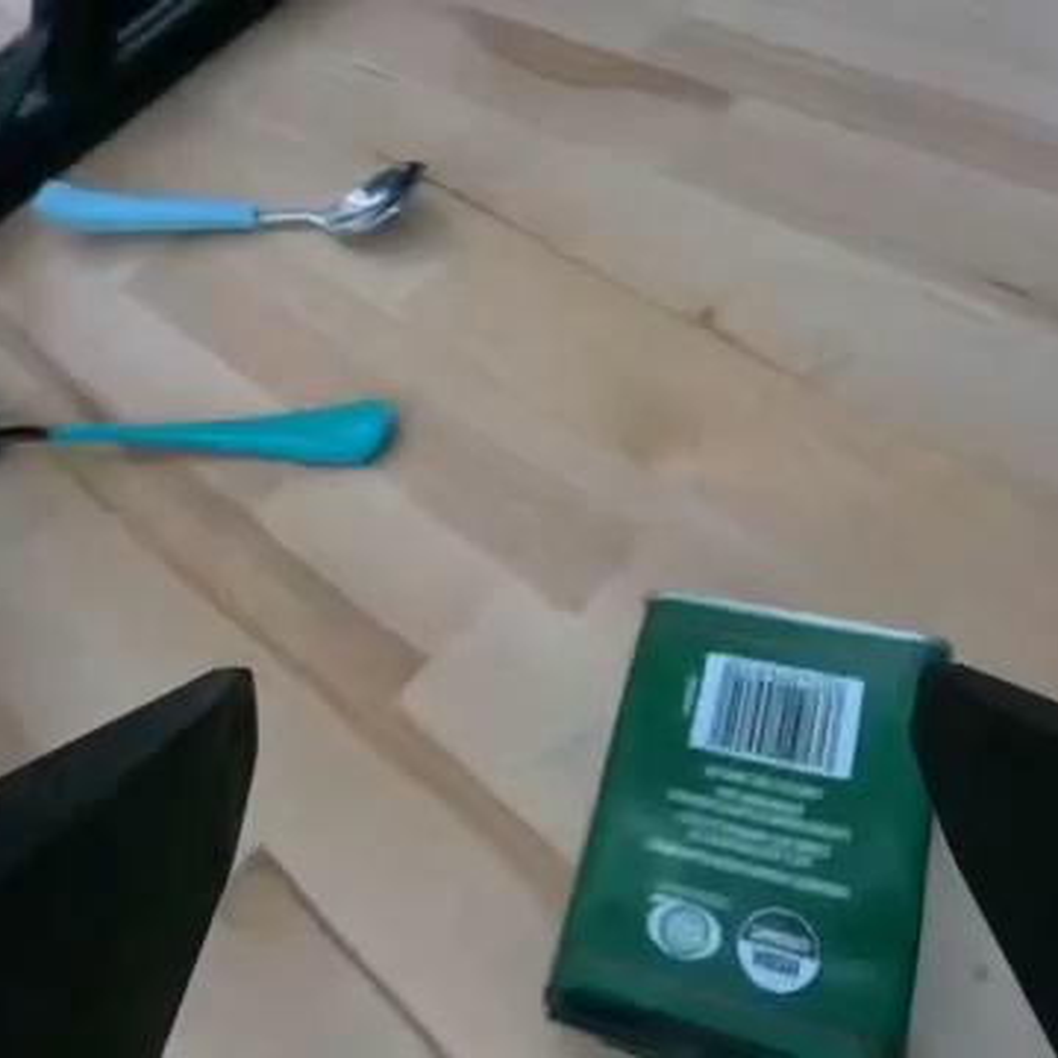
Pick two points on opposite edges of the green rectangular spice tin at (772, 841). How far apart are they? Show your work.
True size ≈ 5.5 cm
Opposite edges: (595, 812), (922, 867)
Apparent size = √((922 − 595)² + (867 − 812)²) = 332 px
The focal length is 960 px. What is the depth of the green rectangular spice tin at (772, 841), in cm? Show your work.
Depth = focal length × true size / apparent size = 960 × 5.5 / 332 = 15.9 cm
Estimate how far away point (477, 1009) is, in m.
0.188
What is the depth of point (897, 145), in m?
0.283
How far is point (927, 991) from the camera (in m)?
0.172
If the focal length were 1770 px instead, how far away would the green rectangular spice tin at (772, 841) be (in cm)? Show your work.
Depth = focal length × true size / apparent size = 1770 × 5.5 / 332 = 29.3 cm
